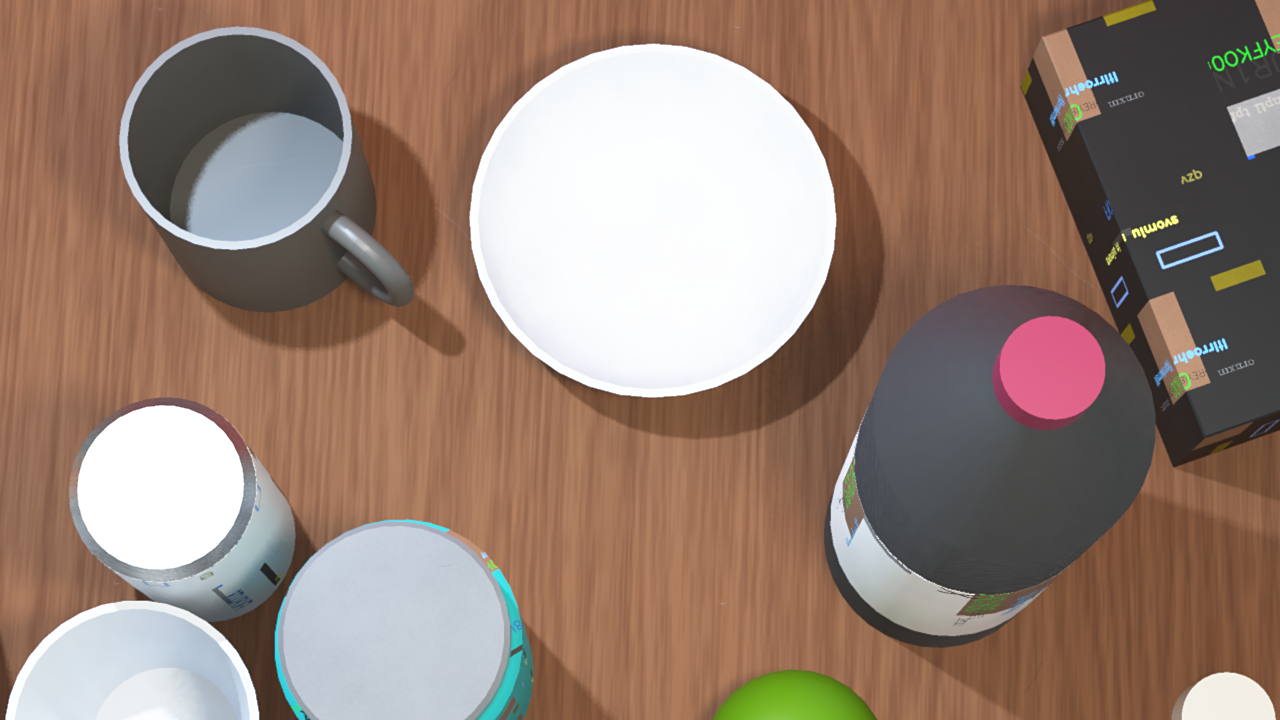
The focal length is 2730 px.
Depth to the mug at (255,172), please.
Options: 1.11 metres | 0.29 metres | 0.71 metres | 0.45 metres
1.11 metres
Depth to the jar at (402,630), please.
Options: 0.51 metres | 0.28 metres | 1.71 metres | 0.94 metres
0.94 metres
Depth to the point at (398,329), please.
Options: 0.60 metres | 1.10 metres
1.10 metres
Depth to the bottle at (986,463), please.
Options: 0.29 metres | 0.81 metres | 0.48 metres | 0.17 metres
0.81 metres
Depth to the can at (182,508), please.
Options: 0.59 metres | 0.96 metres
0.96 metres
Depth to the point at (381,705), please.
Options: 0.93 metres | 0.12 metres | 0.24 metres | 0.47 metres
0.93 metres
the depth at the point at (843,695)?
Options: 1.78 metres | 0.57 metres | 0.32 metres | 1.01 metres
1.01 metres
